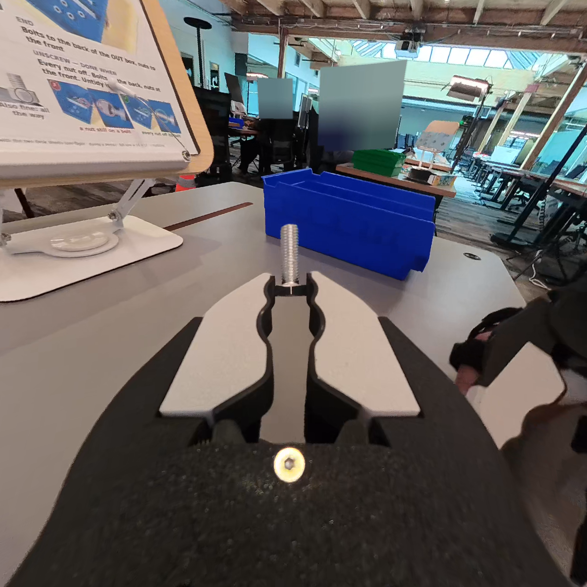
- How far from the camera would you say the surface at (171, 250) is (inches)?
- The depth is 14.8 in.
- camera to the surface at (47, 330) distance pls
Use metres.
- 0.225 m, roughly.
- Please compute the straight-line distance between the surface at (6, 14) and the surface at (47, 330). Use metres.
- I get 0.265 m.
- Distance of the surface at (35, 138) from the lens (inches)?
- It's about 8.4 in away.
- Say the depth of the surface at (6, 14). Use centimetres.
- It's 20.3 cm away.
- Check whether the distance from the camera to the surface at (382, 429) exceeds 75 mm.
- no
